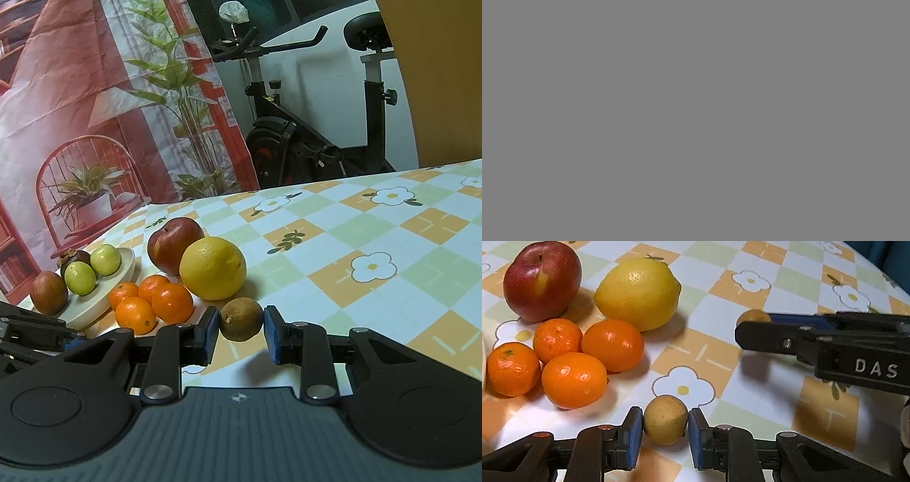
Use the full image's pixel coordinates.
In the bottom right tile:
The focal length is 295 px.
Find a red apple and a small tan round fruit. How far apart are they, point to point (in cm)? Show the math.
Red apple: pixel (543, 281), depth ~ 20.2 cm
Small tan round fruit: pixel (665, 419), depth ~ 14.7 cm
Offset across the image ~ 12.4 cm
Depth offset = 20.2 - 14.7 = 5.5 cm
Straight-line distance = sqrt(offset across the image**2 + depth offset**2) = sqrt(12.4**2 + 5.5**2) = 13.6 cm
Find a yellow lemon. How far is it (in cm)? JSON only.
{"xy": [637, 293], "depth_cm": 20.4}
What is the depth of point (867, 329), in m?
0.17
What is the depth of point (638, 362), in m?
0.22
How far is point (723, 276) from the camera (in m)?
0.31
